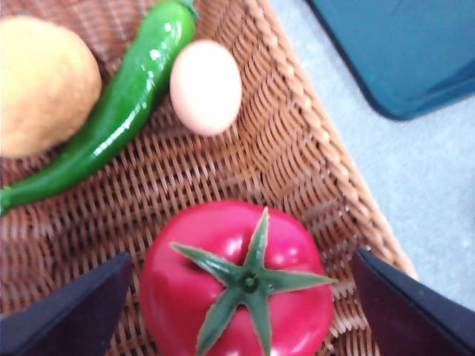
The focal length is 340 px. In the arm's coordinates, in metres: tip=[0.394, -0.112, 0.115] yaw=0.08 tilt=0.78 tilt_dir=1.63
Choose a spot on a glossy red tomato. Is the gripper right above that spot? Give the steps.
Glossy red tomato: at (237, 285)
Spot straight below the gripper: (245, 262)
Error right in the image ≈ -0.003 m
Error up in the image ≈ -0.009 m
Image right, in the arm's axes = (cos(yaw), sin(yaw)) = (cos(0.08), sin(0.08)) = (0.997, 0.080)
Image up, in the arm's axes = (-sin(yaw), cos(yaw)) = (-0.080, 0.997)
Move = error right × image right + error up × image up = -0.003 × (0.997, 0.080) + (-0.009) × (-0.080, 0.997) = (-0.002, -0.009) m
Goal = tip + move = (0.394, -0.112) + (-0.002, -0.009) = (0.392, -0.121) m
Distance to move = √((-0.002)² + (-0.009)²) = 0.009 m
Lined up (within 0.02 m)? 0.009 < 0.02, so yes
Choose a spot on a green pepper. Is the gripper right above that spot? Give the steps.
Green pepper: at (119, 111)
Spot straight below the gripper: (245, 262)
Error right in the image ≈ -0.075 m
Error up in the image ≈ 0.096 m
Image right, in the arm's axes = (cos(yaw), sin(yaw)) = (cos(0.08), sin(0.08)) = (0.997, 0.080)
Image up, in the arm's axes = (-sin(yaw), cos(yaw)) = (-0.080, 0.997)
Move = error right × image right + error up × image up = -0.075 × (0.997, 0.080) + 0.096 × (-0.080, 0.997) = (-0.082, 0.090) m
Goal = tip + move = (0.394, -0.112) + (-0.082, 0.090) = (0.312, -0.022) m
Distance to move = √((-0.082)² + 0.090²) = 0.122 m
Lined up (within 0.02 m)? 0.122 ≥ 0.02, so no
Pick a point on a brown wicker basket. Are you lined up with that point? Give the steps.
Brown wicker basket: at (297, 148)
Spot straight below the gripper: (245, 262)
Error right in the image ≈ 0.030 m
Error up in the image ≈ 0.068 m
Image right, in the arm's axes = (cos(yaw), sin(yaw)) = (cos(0.08), sin(0.08)) = (0.997, 0.080)
Image up, in the arm's axes = (-sin(yaw), cos(yaw)) = (-0.080, 0.997)
Move = error right × image right + error up × image up = 0.030 × (0.997, 0.080) + 0.068 × (-0.080, 0.997) = (0.024, 0.070) m
Goal = tip + move = (0.394, -0.112) + (0.024, 0.070) = (0.418, -0.042) m
Distance to move = √(0.024² + 0.070²) = 0.074 m
Lined up (within 0.02 m)? 0.074 ≥ 0.02, so no
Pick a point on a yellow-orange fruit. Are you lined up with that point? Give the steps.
Yellow-orange fruit: at (44, 85)
Spot straight below the gripper: (245, 262)
Error right in the image ≈ -0.099 m
Error up in the image ≈ 0.085 m
Image right, in the arm's axes = (cos(yaw), sin(yaw)) = (cos(0.08), sin(0.08)) = (0.997, 0.080)
Image up, in the arm's axes = (-sin(yaw), cos(yaw)) = (-0.080, 0.997)
Move = error right × image right + error up × image up = -0.099 × (0.997, 0.080) + 0.085 × (-0.080, 0.997) = (-0.106, 0.077) m
Goal = tip + move = (0.394, -0.112) + (-0.106, 0.077) = (0.288, -0.035) m
Distance to move = √((-0.106)² + 0.077²) = 0.131 m
Lined up (within 0.02 m)? 0.131 ≥ 0.02, so no
